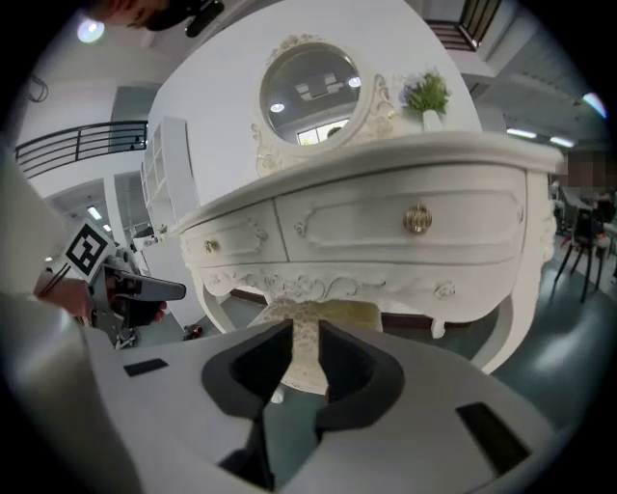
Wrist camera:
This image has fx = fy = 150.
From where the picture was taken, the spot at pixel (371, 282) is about 18.6 cm away.
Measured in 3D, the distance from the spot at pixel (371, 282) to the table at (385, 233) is 7.0 cm.
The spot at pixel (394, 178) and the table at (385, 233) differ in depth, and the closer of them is the spot at pixel (394, 178).
